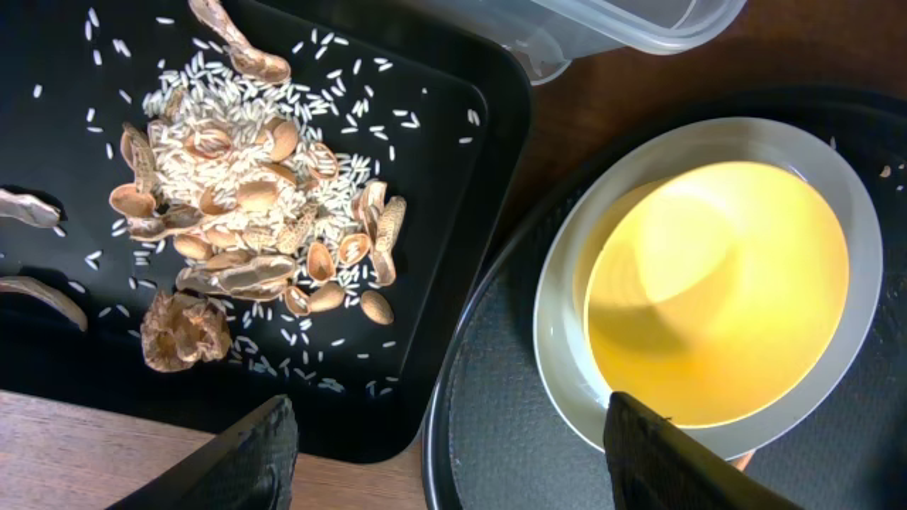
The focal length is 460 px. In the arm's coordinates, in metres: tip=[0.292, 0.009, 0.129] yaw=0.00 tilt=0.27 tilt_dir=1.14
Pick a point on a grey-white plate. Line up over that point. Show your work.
Grey-white plate: at (741, 139)
Spot straight below the gripper: (421, 266)
Error right in the image: about 0.154 m
Error up in the image: about 0.063 m
Image right, in the arm's axes = (cos(yaw), sin(yaw)) = (cos(0.00), sin(0.00)) = (1.000, 0.000)
Image up, in the arm's axes = (-sin(yaw), cos(yaw)) = (0.000, 1.000)
Move = error right * image right + error up * image up = 0.154 * (1.000, 0.000) + 0.063 * (0.000, 1.000) = (0.154, 0.063) m
Target = tip + move = (0.292, 0.009) + (0.154, 0.063) = (0.446, 0.072) m
Distance to move = sqrt(0.154^2 + 0.063^2) = 0.166 m
Lined up to begin with (within 0.02 m)? 0.166 >= 0.02, so no
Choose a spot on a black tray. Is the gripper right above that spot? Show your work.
Black tray: at (61, 366)
Spot straight below the gripper: (421, 266)
Error right in the image: about -0.157 m
Error up in the image: about -0.037 m
Image right, in the arm's axes = (cos(yaw), sin(yaw)) = (cos(0.00), sin(0.00)) = (1.000, 0.000)
Image up, in the arm's axes = (-sin(yaw), cos(yaw)) = (0.000, 1.000)
Move = error right * image right + error up * image up = -0.157 * (1.000, 0.000) + (-0.037) * (0.000, 1.000) = (-0.157, -0.037) m
Target = tip + move = (0.292, 0.009) + (-0.157, -0.037) = (0.135, -0.028) m
Distance to move = sqrt((-0.157)^2 + (-0.037)^2) = 0.161 m
Lined up (within 0.02 m)? 0.161 >= 0.02, so no
